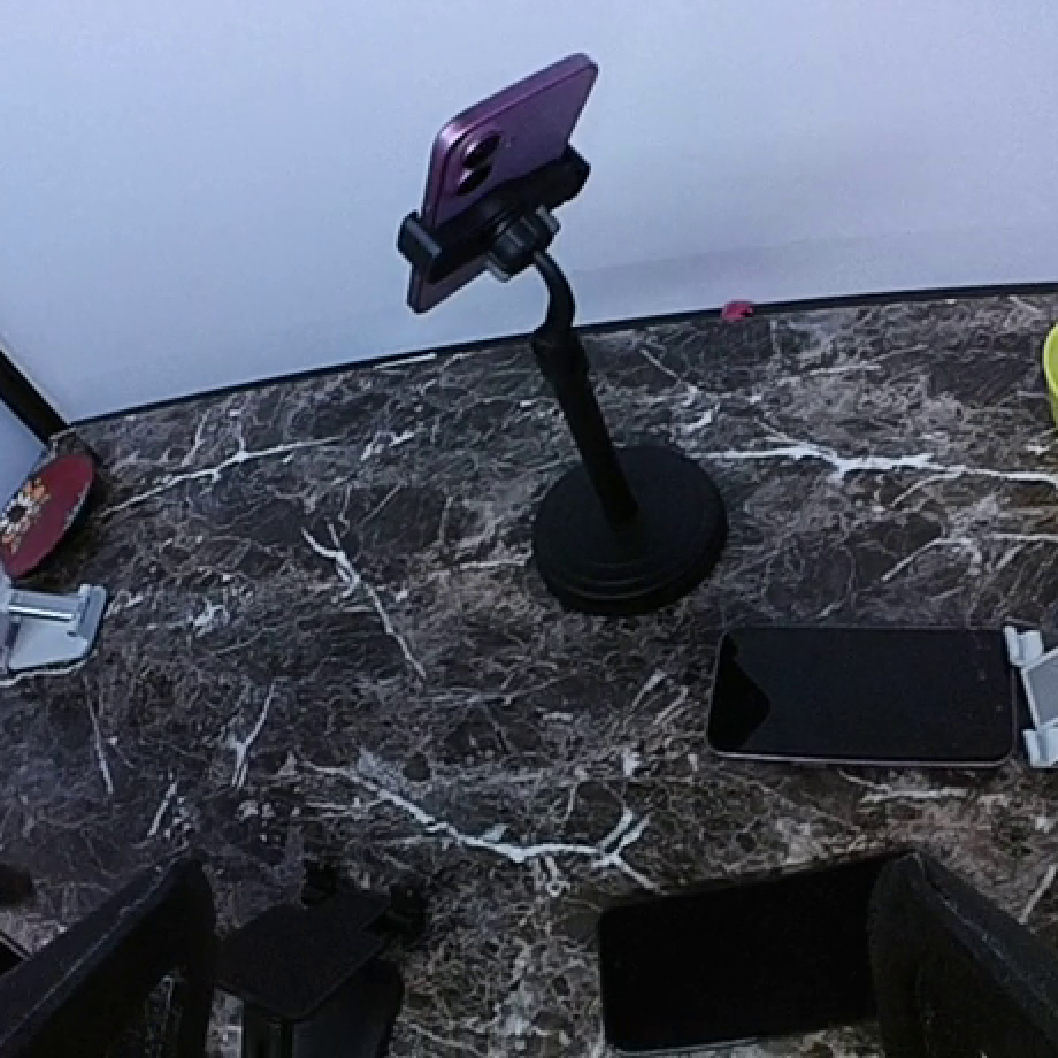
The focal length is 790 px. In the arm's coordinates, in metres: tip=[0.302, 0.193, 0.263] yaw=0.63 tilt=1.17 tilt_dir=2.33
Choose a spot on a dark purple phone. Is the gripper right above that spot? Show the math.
Dark purple phone: pixel (511, 132)
Spot straight below the gripper: (723, 1015)
Error right in the picture ≈ -0.010 m
Error up in the picture ≈ 0.240 m
Picture right, in the arm's axes = (cos(yaw), sin(yaw)) = (cos(0.63), sin(0.63)) = (0.808, 0.589)
Picture up, in the arm's axes = (-sin(yaw), cos(yaw)) = (-0.589, 0.808)
Move = error right × picture right + error up × picture up = -0.010 × (0.808, 0.589) + 0.240 × (-0.589, 0.808) = (-0.149, 0.188) m
New position = tip + move = (0.302, 0.193) + (-0.149, 0.188) = (0.153, 0.381) m
Length of the move = √((-0.149)² + 0.188²) = 0.240 m
Lined up (within 0.02 m)? 0.240 ≥ 0.02, so no
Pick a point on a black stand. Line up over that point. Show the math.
Black stand: pixel (631, 527)
Spot straight below the gripper: (723, 1015)
Error right in the picture ≈ -0.022 m
Error up in the picture ≈ 0.254 m
Picture right, in the arm's axes = (cos(yaw), sin(yaw)) = (cos(0.63), sin(0.63)) = (0.808, 0.589)
Picture up, in the arm's axes = (-sin(yaw), cos(yaw)) = (-0.589, 0.808)
Move = error right × picture right + error up × picture up = -0.022 × (0.808, 0.589) + 0.254 × (-0.589, 0.808) = (-0.167, 0.192) m
New position = tip + move = (0.302, 0.193) + (-0.167, 0.192) = (0.135, 0.385) m
Length of the move = √((-0.167)² + 0.192²) = 0.254 m
Lined up before the move (within 0.02 m)? 0.254 ≥ 0.02, so no
